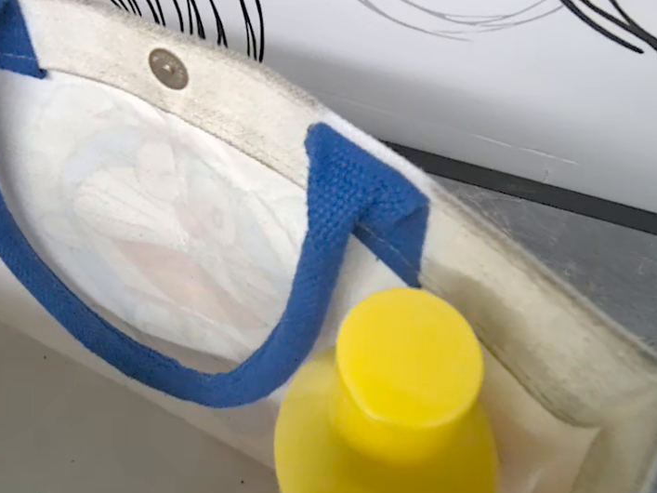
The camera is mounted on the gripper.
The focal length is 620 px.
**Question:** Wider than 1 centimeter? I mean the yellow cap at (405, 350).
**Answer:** Yes.

